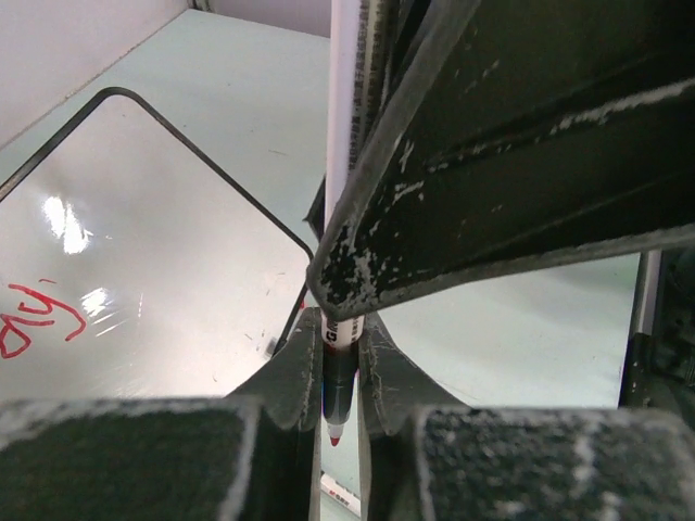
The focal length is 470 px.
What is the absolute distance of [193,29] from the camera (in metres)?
0.712

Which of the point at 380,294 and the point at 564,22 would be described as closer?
the point at 564,22

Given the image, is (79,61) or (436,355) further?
(79,61)

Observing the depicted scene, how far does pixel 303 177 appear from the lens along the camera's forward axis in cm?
51.2

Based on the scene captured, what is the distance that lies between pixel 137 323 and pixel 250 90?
0.409 m

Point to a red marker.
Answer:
(335,401)

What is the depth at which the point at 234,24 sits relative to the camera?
2.345 ft

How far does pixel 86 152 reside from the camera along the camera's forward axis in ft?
0.974

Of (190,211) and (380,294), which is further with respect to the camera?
(190,211)

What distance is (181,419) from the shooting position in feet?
0.112

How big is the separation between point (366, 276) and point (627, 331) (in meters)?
0.387

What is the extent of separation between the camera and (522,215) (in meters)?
0.077

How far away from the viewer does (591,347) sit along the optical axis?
382 millimetres

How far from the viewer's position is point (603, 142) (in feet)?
0.221

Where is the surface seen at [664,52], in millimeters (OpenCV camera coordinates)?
(41, -27, 60)

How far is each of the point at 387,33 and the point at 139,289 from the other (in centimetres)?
27.6

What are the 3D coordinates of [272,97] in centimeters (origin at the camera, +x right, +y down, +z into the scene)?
(-9.7, -21.0, 60.0)

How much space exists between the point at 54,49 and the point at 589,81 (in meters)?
0.716
